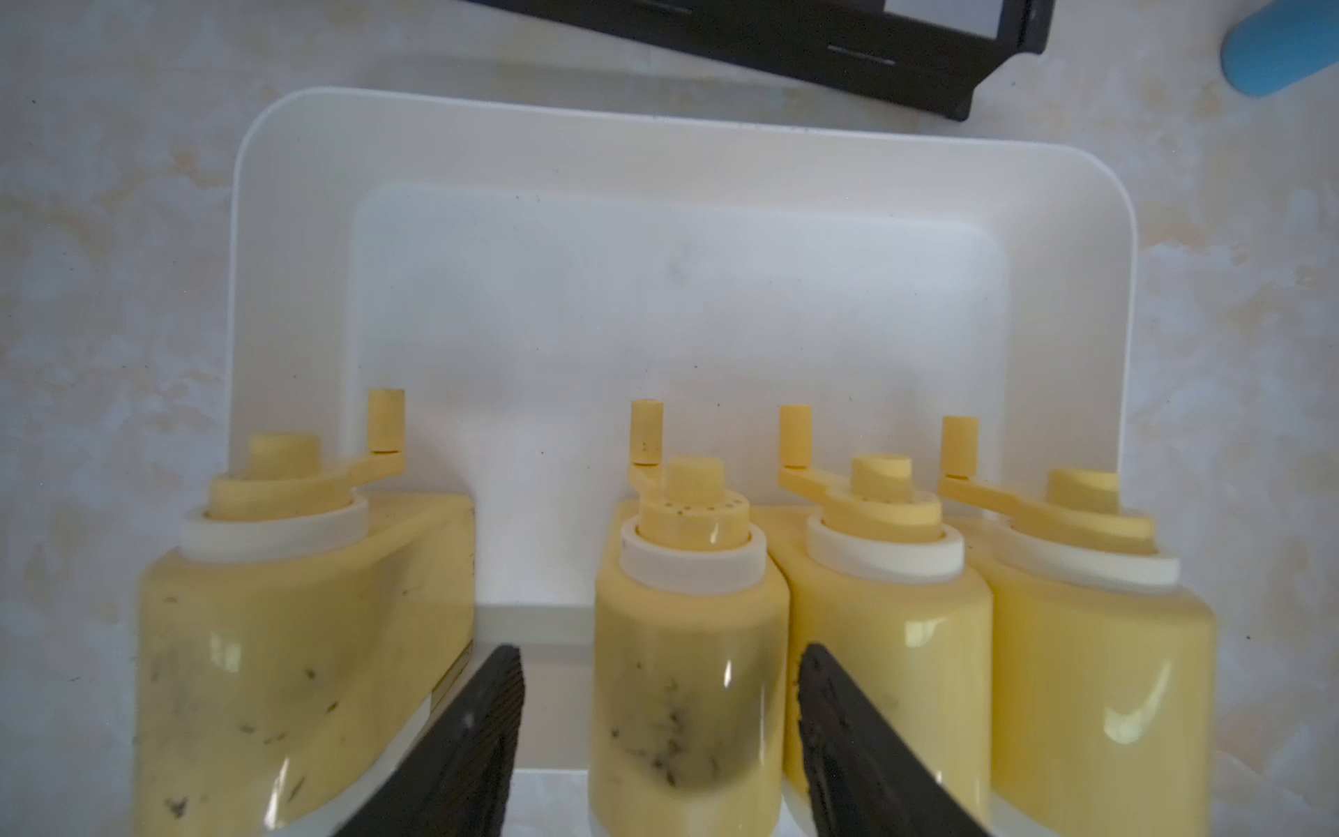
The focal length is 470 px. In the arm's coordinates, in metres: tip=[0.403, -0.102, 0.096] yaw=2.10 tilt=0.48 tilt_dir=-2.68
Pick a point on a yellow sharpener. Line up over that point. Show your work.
Yellow sharpener: at (309, 602)
Where the gripper would land: (664, 674)
Gap right in the picture ~ -0.074 m
Gap up in the picture ~ 0.012 m
Picture right, in the arm's axes = (cos(yaw), sin(yaw)) = (cos(2.10), sin(2.10)) = (-0.505, 0.863)
Picture up, in the arm's axes = (-sin(yaw), cos(yaw)) = (-0.863, -0.505)
Move = gap right * picture right + gap up * picture up = -0.074 * (-0.505, 0.863) + 0.012 * (-0.863, -0.505) = (0.027, -0.070) m
Target = tip + move = (0.403, -0.102) + (0.027, -0.070) = (0.430, -0.172) m
Length of the move = sqrt(0.027**2 + (-0.070)**2) = 0.075 m
Lined up already (within 0.02 m)? 0.075 >= 0.02, so no
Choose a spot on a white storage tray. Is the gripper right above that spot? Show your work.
White storage tray: at (541, 266)
Where the gripper would land: (664, 674)
Gap right in the picture ~ -0.043 m
Gap up in the picture ~ 0.101 m
Picture right, in the arm's axes = (cos(yaw), sin(yaw)) = (cos(2.10), sin(2.10)) = (-0.505, 0.863)
Picture up, in the arm's axes = (-sin(yaw), cos(yaw)) = (-0.863, -0.505)
Move = gap right * picture right + gap up * picture up = -0.043 * (-0.505, 0.863) + 0.101 * (-0.863, -0.505) = (-0.065, -0.088) m
Target = tip + move = (0.403, -0.102) + (-0.065, -0.088) = (0.338, -0.190) m
Length of the move = sqrt((-0.065)**2 + (-0.088)**2) = 0.109 m
Lined up (within 0.02 m)? 0.109 >= 0.02, so no
